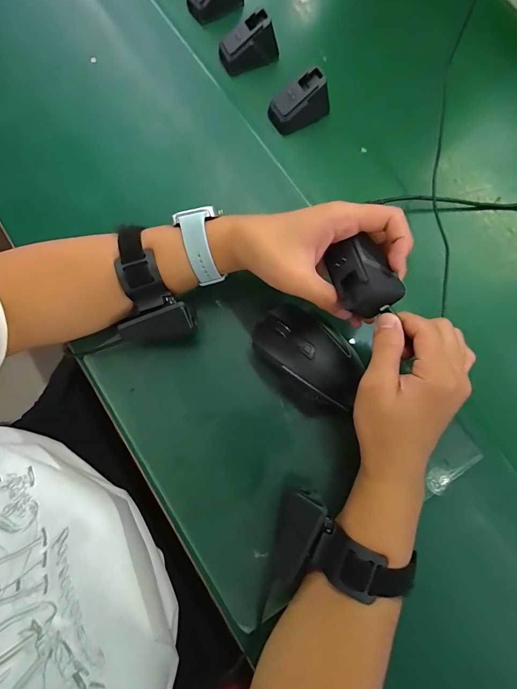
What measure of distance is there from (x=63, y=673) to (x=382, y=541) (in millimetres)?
246

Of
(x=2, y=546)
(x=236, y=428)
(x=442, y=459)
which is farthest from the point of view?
(x=236, y=428)

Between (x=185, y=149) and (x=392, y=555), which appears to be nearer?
(x=392, y=555)

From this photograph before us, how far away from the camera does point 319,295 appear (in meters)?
0.284

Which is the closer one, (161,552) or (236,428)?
(161,552)

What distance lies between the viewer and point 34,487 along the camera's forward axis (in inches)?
11.42

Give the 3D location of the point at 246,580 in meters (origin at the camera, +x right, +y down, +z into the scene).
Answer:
(-0.011, 0.221, 0.331)

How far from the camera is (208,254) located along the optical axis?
12.01 inches

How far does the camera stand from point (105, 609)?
0.315 m

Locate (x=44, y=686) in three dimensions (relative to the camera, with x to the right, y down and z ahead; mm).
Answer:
(-139, 222, 230)

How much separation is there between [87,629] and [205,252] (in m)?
0.333

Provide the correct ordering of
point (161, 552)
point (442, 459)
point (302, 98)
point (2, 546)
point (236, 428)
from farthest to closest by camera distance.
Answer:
point (236, 428), point (161, 552), point (302, 98), point (442, 459), point (2, 546)

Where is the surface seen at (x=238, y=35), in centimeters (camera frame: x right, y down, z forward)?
(-2.3, -35.7, 40.6)

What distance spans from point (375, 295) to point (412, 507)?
161 mm

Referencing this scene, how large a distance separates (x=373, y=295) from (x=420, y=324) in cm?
4.1

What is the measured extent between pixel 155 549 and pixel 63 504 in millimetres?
181

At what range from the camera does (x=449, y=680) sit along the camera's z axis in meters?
0.369

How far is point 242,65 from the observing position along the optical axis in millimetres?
426

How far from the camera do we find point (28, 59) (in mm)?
431

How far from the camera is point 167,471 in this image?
752 mm

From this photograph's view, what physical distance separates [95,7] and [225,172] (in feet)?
0.917

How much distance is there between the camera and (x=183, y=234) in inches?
11.84

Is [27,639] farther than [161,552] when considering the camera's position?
No
